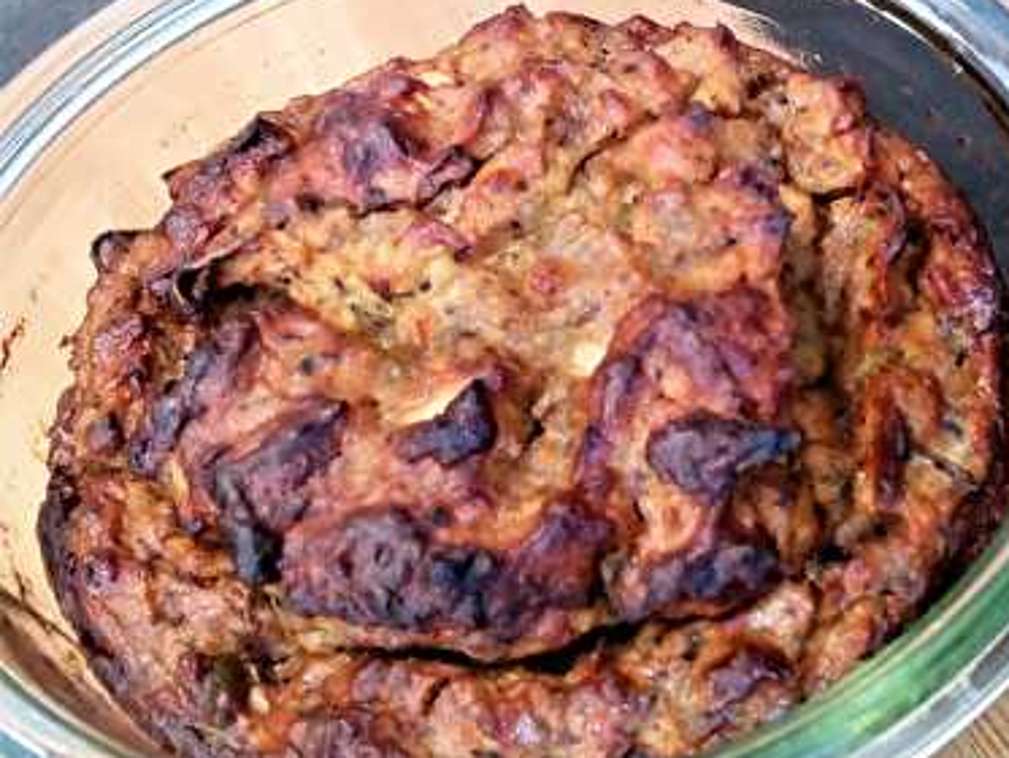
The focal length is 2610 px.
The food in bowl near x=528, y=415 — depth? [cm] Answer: Approx. 24.3 cm
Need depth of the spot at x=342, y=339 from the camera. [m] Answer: Approx. 0.252 m
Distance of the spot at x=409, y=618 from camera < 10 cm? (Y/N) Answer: N
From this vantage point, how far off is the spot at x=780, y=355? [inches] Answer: Approx. 9.4 in
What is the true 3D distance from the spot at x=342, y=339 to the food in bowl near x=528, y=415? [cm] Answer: Approx. 2.2 cm
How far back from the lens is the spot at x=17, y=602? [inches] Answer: Approx. 10.2 in
